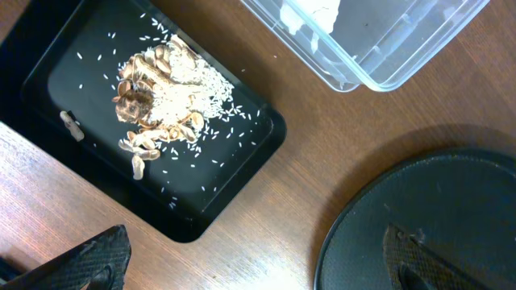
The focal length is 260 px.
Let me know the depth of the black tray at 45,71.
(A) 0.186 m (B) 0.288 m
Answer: (B)
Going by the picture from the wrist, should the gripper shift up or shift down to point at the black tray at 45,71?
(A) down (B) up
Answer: (B)
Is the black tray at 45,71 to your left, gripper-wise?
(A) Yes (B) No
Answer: (A)
